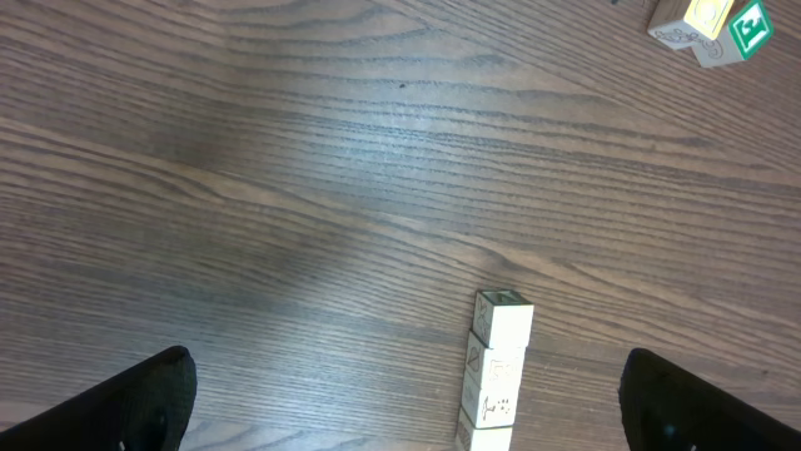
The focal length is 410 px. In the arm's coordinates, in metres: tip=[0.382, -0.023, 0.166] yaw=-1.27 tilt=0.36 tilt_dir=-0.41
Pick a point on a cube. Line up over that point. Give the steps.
Cube: at (746, 33)
Going straight down, the gripper lands at: (335, 230)
Error right in the image: about 0.269 m
Error up in the image: about 0.131 m
Image right, in the arm's axes = (cos(yaw), sin(yaw)) = (cos(-1.27), sin(-1.27)) = (0.296, -0.955)
Image up, in the arm's axes = (-sin(yaw), cos(yaw)) = (0.955, 0.296)
Move = error right * image right + error up * image up = 0.269 * (0.296, -0.955) + 0.131 * (0.955, 0.296) = (0.205, -0.218) m
Target = tip + move = (0.382, -0.023) + (0.205, -0.218) = (0.587, -0.241) m
Length of the move = sqrt(0.205^2 + (-0.218)^2) = 0.299 m
Lined up already (within 0.02 m)? 0.299 >= 0.02, so no
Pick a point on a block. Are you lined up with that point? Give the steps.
Block: at (505, 311)
Going straight down, the gripper lands at: (335, 230)
Error right in the image: about 0.107 m
Error up in the image: about -0.052 m
Image right, in the arm's axes = (cos(yaw), sin(yaw)) = (cos(-1.27), sin(-1.27)) = (0.296, -0.955)
Image up, in the arm's axes = (-sin(yaw), cos(yaw)) = (0.955, 0.296)
Move = error right * image right + error up * image up = 0.107 * (0.296, -0.955) + (-0.052) * (0.955, 0.296) = (-0.018, -0.118) m
Target = tip + move = (0.382, -0.023) + (-0.018, -0.118) = (0.364, -0.141) m
Length of the move = sqrt((-0.018)^2 + (-0.118)^2) = 0.119 m
Lined up (within 0.02 m)? 0.119 >= 0.02, so no
